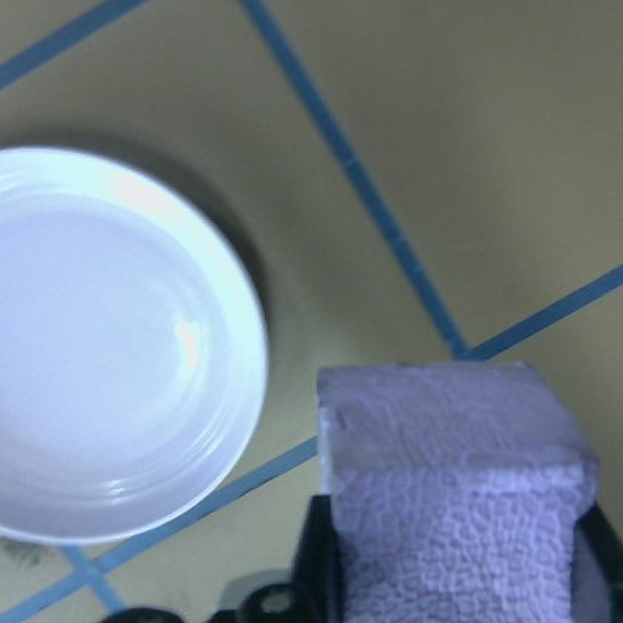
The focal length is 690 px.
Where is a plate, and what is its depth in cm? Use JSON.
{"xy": [91, 359], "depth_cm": 35.4}
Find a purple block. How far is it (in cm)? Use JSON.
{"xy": [458, 469], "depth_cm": 13.6}
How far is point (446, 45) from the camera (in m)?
0.34
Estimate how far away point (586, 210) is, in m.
0.36
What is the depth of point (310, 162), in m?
0.34
